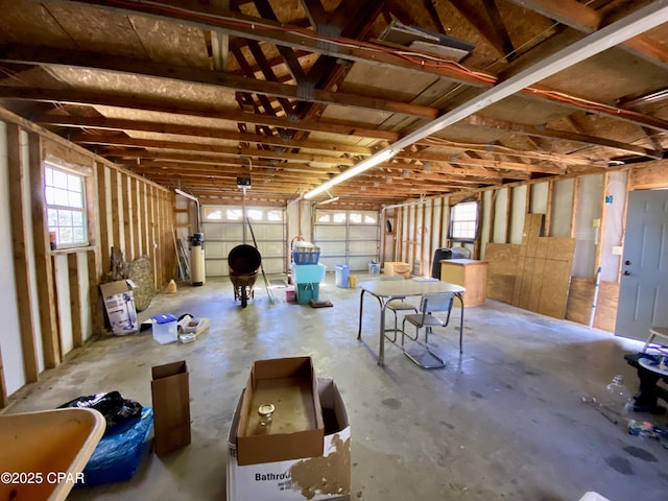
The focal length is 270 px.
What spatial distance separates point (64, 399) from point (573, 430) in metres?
4.40

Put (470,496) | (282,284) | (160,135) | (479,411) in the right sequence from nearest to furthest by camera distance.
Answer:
(470,496) → (479,411) → (160,135) → (282,284)

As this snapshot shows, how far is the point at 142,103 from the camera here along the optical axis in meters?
2.35

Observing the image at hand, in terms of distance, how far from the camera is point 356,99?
7.29 feet

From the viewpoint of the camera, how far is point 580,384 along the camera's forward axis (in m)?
2.84

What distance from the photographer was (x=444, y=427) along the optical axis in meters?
2.18

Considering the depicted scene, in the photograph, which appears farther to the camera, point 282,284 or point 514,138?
point 282,284

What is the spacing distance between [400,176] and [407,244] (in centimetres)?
470

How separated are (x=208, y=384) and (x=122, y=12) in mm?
2894

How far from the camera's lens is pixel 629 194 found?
13.2 feet

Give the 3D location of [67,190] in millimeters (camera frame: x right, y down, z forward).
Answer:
(-3408, -767, 3441)

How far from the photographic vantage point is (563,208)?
5.18m

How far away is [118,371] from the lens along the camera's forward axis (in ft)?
9.71

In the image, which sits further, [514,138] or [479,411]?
[514,138]

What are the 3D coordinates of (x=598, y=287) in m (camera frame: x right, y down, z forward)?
(4.46, 0.62, 4.54)

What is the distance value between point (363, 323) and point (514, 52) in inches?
153

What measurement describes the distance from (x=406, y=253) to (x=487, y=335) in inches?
239

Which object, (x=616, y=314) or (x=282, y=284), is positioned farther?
(x=282, y=284)

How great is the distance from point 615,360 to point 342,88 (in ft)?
14.9

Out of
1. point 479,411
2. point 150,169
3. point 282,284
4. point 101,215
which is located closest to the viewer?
point 479,411

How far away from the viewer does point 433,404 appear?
2459 mm

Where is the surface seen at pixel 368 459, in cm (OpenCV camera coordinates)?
(24, 144, 185)

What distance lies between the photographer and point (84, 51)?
5.63ft
